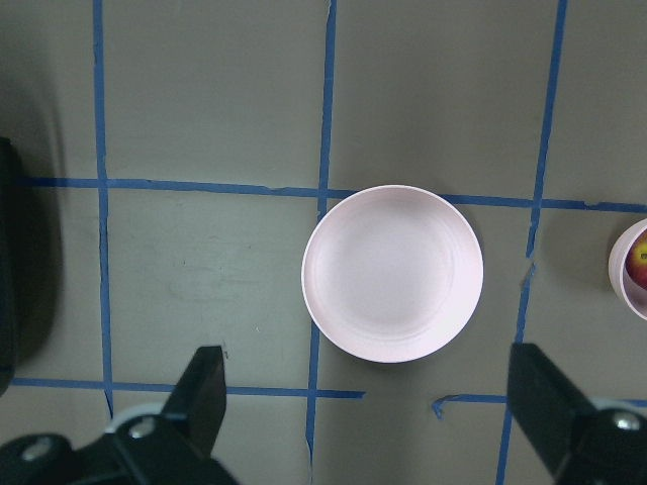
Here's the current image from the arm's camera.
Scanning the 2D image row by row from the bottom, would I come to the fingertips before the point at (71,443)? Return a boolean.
False.
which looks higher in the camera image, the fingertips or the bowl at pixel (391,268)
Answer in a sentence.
In the camera image, the bowl at pixel (391,268) appears higher than the fingertips.
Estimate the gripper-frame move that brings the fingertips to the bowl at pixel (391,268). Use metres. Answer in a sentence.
The fingertips will meet the bowl at pixel (391,268) after a gripper-frame move of 0.048 metres to the right, 0.069 metres down and 0.369 metres forward.
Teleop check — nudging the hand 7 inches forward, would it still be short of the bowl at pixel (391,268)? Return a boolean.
true
